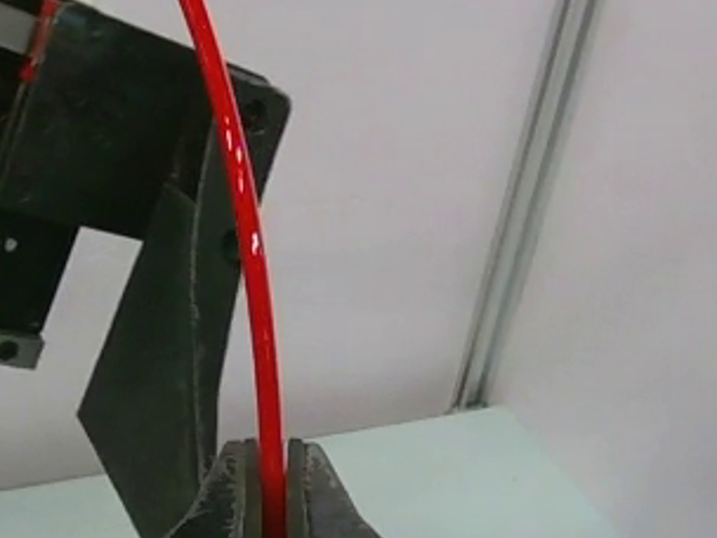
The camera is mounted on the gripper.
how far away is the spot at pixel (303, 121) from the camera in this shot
81.1cm or so.
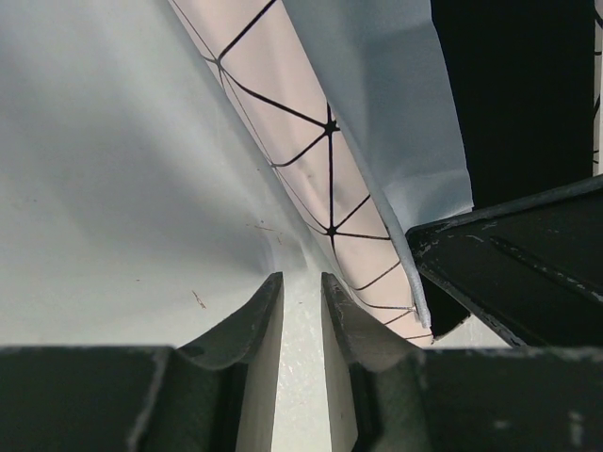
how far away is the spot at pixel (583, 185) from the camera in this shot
10.4cm or so.
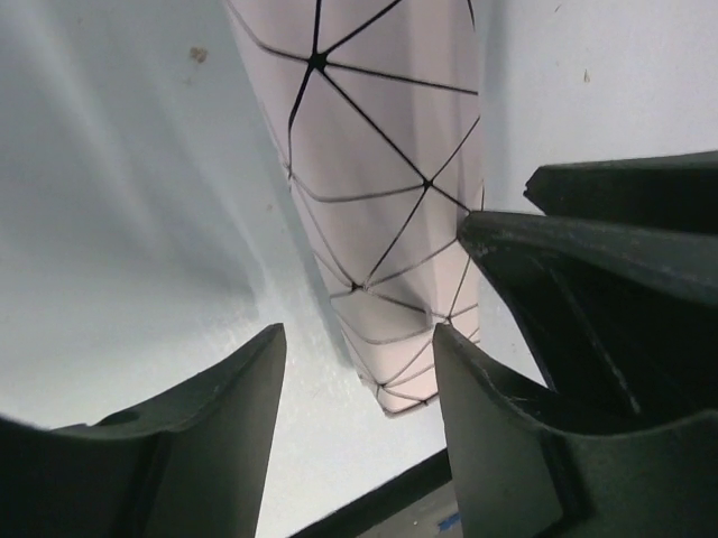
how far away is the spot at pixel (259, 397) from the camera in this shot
11.1cm or so.
